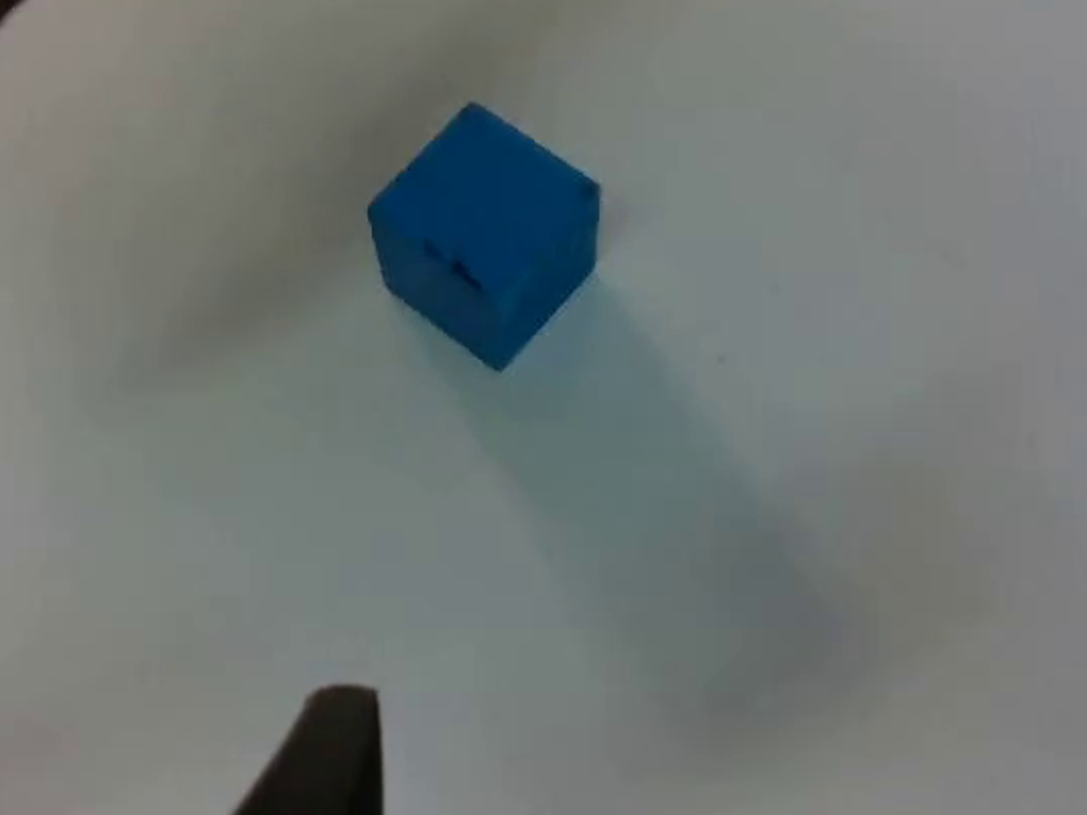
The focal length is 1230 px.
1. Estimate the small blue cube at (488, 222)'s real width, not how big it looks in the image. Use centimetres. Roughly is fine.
Something like 6 centimetres.
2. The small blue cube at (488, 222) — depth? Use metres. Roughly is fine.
0.35 metres.
